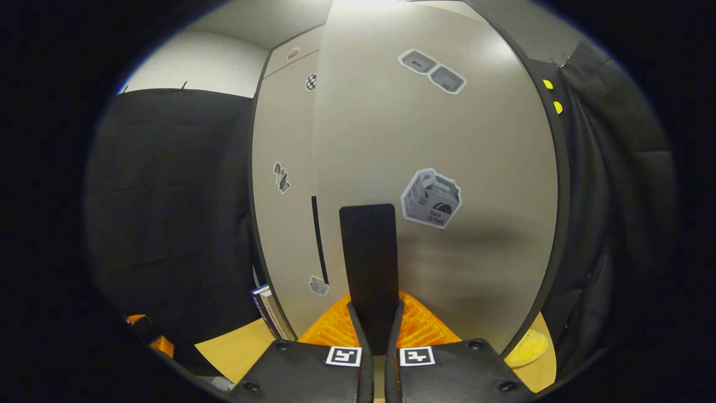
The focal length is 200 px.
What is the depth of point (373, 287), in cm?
12.9
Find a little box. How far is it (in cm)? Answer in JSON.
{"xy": [431, 198], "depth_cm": 15.2}
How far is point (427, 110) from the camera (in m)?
0.143
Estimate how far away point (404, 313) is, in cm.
11.5
